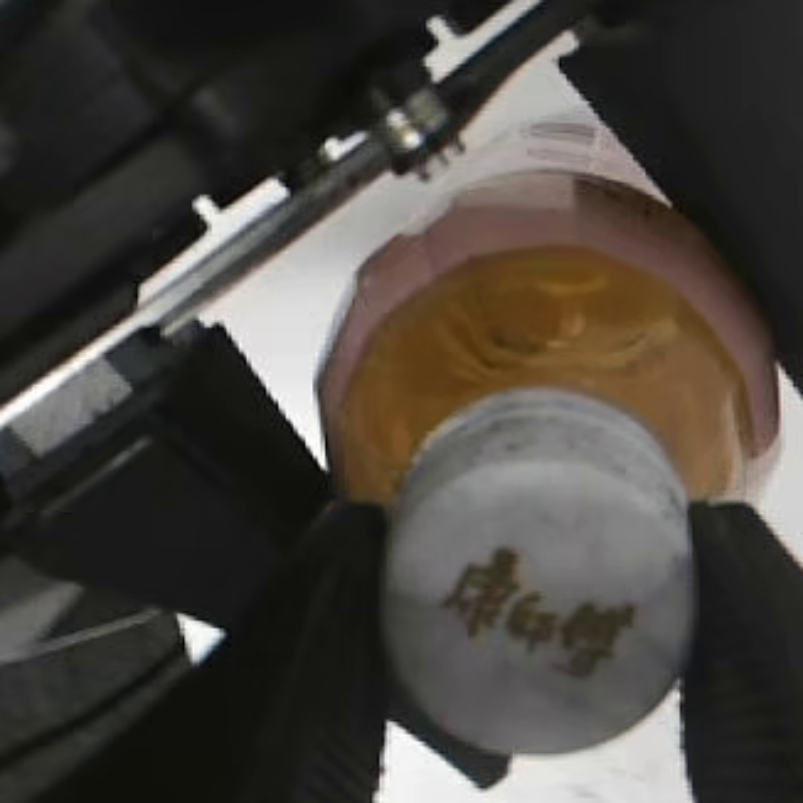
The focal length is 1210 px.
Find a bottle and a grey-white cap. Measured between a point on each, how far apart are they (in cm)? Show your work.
Bottle: pixel (550, 368), depth ≈ 14.0 cm
Grey-white cap: pixel (538, 577), depth ≈ 10.8 cm
Offset across the image ≈ 1.8 cm
Depth offset = 14.0 - 10.8 = 3.2 cm
Straight-line distance = √(offset across the image² + depth offset²) = √(1.8² + 3.2²) = 3.7 cm
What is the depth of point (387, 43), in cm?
11.6
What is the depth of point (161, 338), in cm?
14.9
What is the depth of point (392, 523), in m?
0.115
